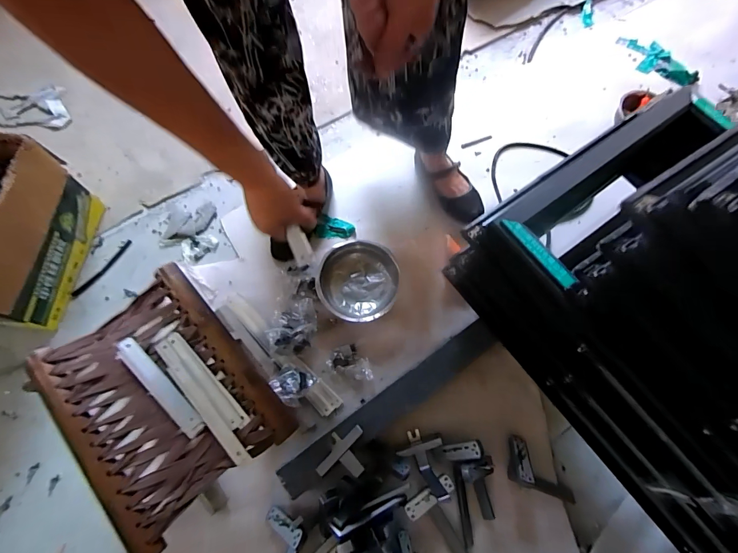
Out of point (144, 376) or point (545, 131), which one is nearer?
point (144, 376)

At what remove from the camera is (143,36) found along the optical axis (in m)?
0.303

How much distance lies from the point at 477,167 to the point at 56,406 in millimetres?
983

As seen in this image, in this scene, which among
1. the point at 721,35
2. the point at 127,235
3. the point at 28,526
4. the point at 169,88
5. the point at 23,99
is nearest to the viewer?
the point at 169,88

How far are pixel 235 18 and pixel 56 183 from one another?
0.544 m

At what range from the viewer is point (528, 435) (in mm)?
743

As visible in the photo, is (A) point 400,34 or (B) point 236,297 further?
(B) point 236,297

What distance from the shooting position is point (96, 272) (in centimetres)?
83.8

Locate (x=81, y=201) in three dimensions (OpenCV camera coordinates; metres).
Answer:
(-0.652, -0.169, 0.825)

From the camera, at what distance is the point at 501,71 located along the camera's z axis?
1.118 m

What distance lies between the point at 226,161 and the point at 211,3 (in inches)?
9.34

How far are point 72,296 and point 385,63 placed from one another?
860mm

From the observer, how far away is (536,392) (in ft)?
2.455

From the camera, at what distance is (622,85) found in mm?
1096

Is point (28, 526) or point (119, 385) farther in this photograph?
point (28, 526)

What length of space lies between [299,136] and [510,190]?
562 millimetres

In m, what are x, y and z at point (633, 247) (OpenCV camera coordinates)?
(0.292, -0.032, 0.402)

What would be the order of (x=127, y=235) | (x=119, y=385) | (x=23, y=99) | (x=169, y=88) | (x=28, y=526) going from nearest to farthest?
(x=169, y=88)
(x=119, y=385)
(x=28, y=526)
(x=127, y=235)
(x=23, y=99)

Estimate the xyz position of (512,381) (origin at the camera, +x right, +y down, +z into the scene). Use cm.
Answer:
(30.0, 22.1, 76.3)

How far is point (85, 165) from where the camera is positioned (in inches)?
36.91

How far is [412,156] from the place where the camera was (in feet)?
3.188

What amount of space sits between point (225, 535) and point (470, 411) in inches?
20.10

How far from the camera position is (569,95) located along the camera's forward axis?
109.0 cm
